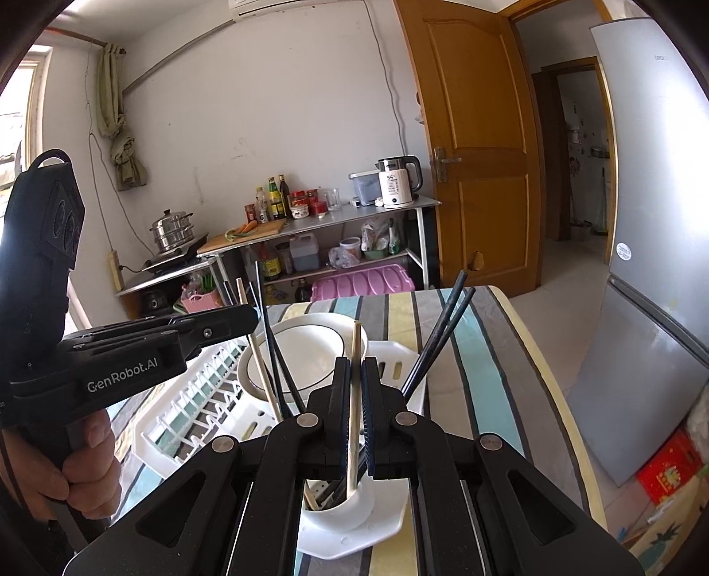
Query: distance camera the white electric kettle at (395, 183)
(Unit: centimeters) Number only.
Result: 115.6
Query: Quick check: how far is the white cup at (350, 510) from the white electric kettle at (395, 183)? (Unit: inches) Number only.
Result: 48.2
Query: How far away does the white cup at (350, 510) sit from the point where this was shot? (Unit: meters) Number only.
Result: 0.156
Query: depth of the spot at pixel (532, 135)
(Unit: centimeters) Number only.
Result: 114.9
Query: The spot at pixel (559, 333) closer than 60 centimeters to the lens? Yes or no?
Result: no
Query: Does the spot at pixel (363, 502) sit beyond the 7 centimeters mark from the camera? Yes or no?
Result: yes
